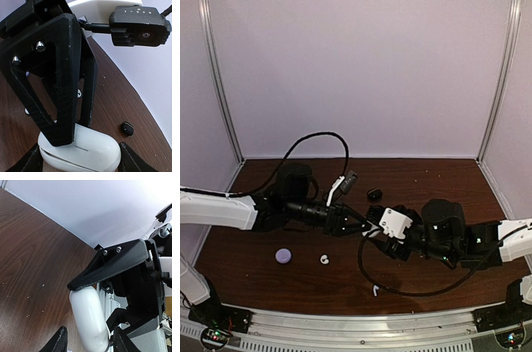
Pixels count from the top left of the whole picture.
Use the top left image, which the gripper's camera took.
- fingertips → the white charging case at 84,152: 0.021 meters
